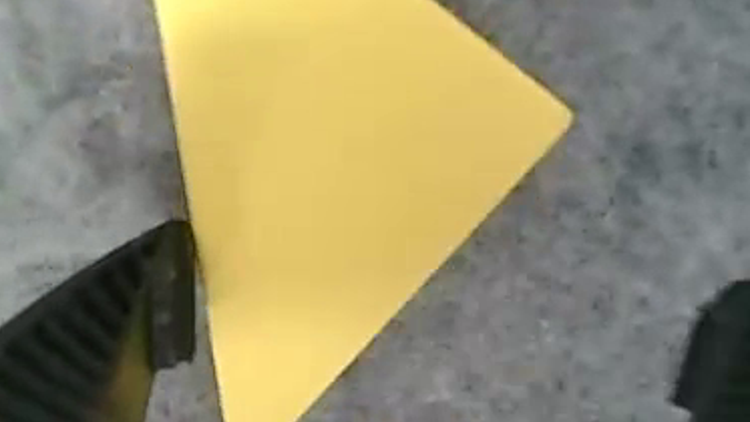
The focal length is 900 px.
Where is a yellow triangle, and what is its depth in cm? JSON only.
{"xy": [336, 73], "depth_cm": 11.0}
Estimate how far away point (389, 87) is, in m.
0.111
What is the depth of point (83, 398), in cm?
9.3
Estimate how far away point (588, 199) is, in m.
0.128
